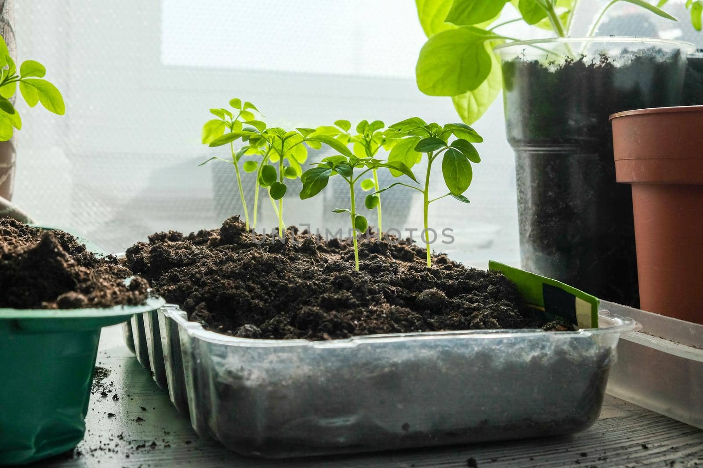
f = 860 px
gripper aperture needed for the green seedling sprout seen at (434, 148)?
I'd estimate 0.038 m.
Which one is more distant from the lens: the green seedling sprout seen at (434, 148) or the clear plastic pot with soil seen at (364, 344)?
The green seedling sprout.
Roughly how long would you say the green seedling sprout seen at (434, 148) is?
I'd put the green seedling sprout seen at (434, 148) at 0.057 m.
I'm wondering how far the green seedling sprout seen at (434, 148) is from the clear plastic pot with soil seen at (364, 344).
I'd say 0.093 m.
